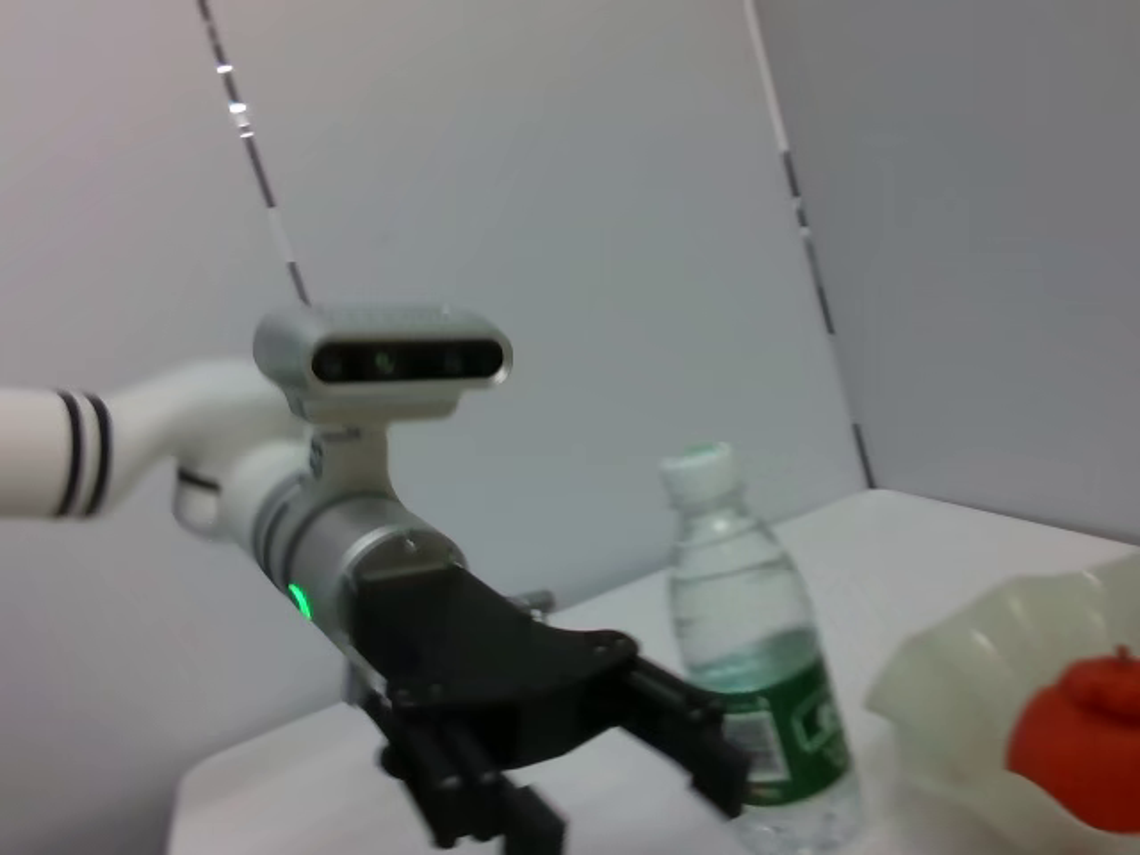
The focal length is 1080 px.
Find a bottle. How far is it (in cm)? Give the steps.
Location: (757, 659)
Opposite edges: (687, 672), (817, 634)
Span in pixels = sqrt((817 - 687)^2 + (672 - 634)^2) = 135 px
Actual span ≈ 5.7 cm
Distance from the camera = focal length * actual span / span in pixels = 1080 * 5.7 / 135 = 45.6 cm
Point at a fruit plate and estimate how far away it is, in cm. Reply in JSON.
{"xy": [962, 686], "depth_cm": 48.9}
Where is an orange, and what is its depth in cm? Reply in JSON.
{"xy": [1078, 731], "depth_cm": 39.7}
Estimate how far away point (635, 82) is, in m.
0.861
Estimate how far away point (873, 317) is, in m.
0.859
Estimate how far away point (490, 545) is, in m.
0.878
